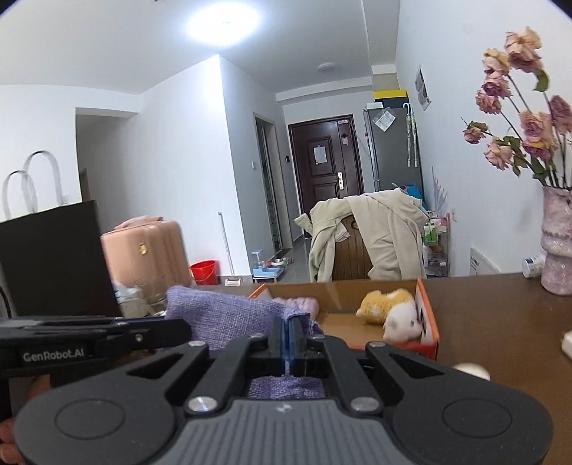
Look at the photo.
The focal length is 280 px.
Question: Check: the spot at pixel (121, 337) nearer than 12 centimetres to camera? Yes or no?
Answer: no

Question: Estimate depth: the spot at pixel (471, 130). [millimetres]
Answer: 588 millimetres

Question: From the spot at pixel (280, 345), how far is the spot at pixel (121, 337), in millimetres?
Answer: 159 millimetres

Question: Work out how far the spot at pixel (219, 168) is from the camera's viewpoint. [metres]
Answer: 2.925 metres

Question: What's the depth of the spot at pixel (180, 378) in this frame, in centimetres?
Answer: 6.4 centimetres

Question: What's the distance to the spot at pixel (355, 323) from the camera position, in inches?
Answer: 19.3 inches

